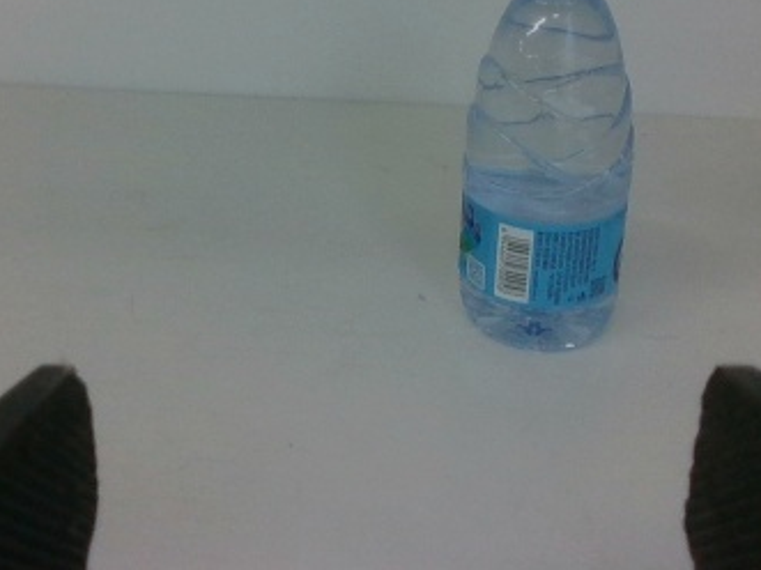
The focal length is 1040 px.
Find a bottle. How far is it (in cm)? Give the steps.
Location: (552, 141)
Opposite edges: (466, 130), (634, 142)
Size in the image = √((634 − 466)² + (142 − 130)²) = 168 px
Physical size ≈ 6.3 cm
Depth = focal length × physical size / size in the image = 1040 × 6.3 / 168 = 39.0 cm
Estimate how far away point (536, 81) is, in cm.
37.7
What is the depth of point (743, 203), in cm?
53.4
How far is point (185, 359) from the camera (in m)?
0.413
